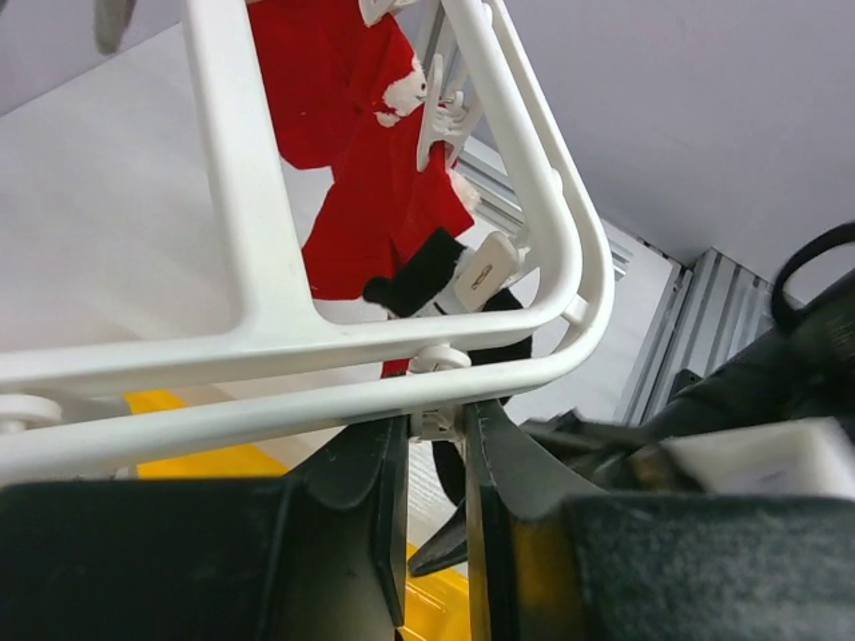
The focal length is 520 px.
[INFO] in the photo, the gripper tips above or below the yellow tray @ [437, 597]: above
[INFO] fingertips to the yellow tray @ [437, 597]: 33.5 cm
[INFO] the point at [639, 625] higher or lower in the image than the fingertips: lower
